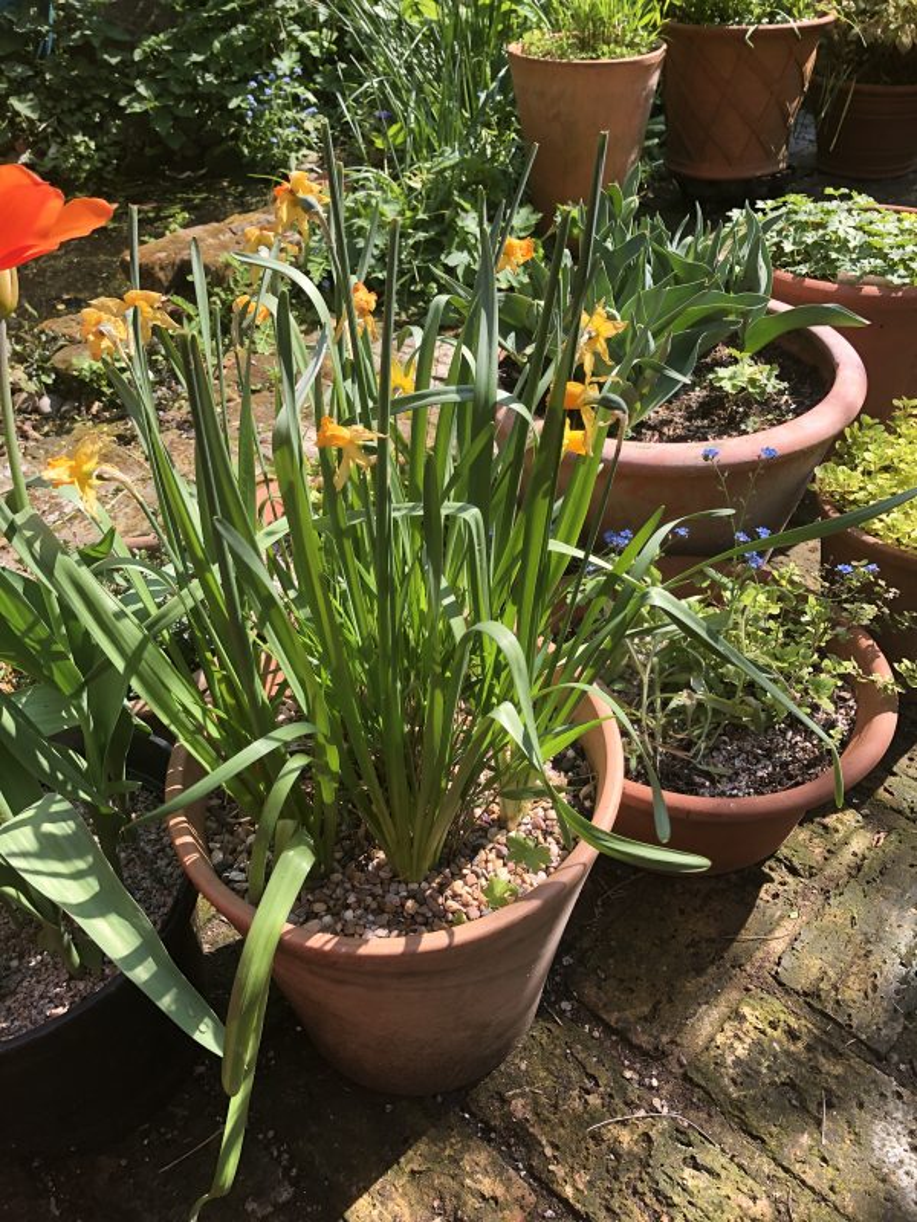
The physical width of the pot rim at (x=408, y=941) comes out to 26.9 centimetres.
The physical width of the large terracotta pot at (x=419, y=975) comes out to 29.1 centimetres.
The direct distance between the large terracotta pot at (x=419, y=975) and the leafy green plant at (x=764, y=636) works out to 45.3 centimetres.
